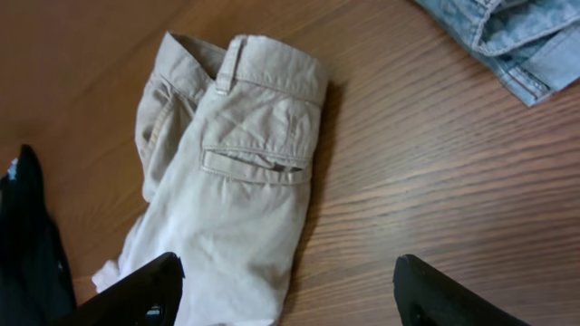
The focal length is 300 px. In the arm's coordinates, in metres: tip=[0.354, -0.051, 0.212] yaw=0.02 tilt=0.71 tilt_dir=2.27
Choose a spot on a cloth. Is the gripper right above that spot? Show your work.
Cloth: pixel (228, 112)
Where the gripper would land: (396, 218)
Offset right in the image ≈ -0.107 m
Offset up in the image ≈ 0.089 m
Image right, in the arm's axes = (cos(yaw), sin(yaw)) = (cos(0.02), sin(0.02)) = (1.000, 0.020)
Image up, in the arm's axes = (-sin(yaw), cos(yaw)) = (-0.020, 1.000)
Move = offset right · image right + offset up · image up = -0.107 · (1.000, 0.020) + 0.089 · (-0.020, 1.000) = (-0.109, 0.087) m
New position = tip + move = (0.354, -0.051) + (-0.109, 0.087) = (0.245, 0.036) m
Length of the move = √((-0.109)² + 0.087²) = 0.139 m
Lined up (within 0.02 m)? 0.139 ≥ 0.02, so no
